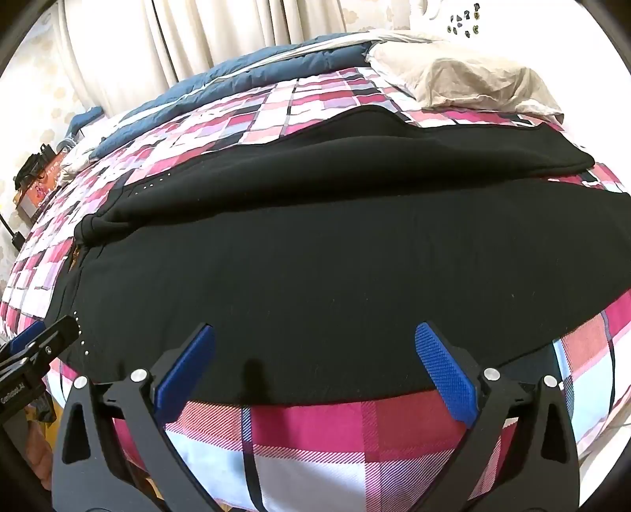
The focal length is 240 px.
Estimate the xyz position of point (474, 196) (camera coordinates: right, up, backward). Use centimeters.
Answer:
(13.7, 5.0, -17.4)

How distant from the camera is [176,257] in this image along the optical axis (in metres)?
0.19

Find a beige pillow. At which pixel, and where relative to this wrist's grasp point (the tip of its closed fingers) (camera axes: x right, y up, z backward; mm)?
(473, 79), offset (291, 361, -158)

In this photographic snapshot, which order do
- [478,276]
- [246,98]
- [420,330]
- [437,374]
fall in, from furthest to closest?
1. [246,98]
2. [478,276]
3. [420,330]
4. [437,374]

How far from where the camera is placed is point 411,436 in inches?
3.50

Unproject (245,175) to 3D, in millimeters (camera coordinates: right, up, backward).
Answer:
(-62, 70, -200)

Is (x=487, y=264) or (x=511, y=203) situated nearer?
(x=487, y=264)

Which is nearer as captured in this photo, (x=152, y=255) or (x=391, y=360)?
(x=391, y=360)

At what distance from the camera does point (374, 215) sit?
0.588ft

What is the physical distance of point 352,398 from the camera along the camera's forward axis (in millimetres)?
108

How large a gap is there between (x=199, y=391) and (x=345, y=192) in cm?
18.5

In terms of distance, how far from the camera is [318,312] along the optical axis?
140 mm

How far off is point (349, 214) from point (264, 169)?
0.08 meters

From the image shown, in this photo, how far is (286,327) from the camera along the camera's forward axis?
0.14m

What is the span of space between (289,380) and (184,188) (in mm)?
198

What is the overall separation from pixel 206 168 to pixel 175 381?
219 millimetres

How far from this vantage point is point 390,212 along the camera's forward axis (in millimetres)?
179

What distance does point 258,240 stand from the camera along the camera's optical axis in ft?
0.60
